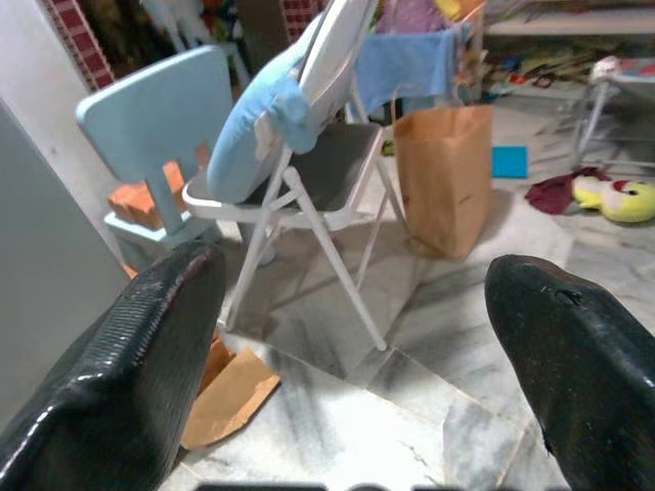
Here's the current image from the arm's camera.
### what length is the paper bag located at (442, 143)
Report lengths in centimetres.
41.4 cm

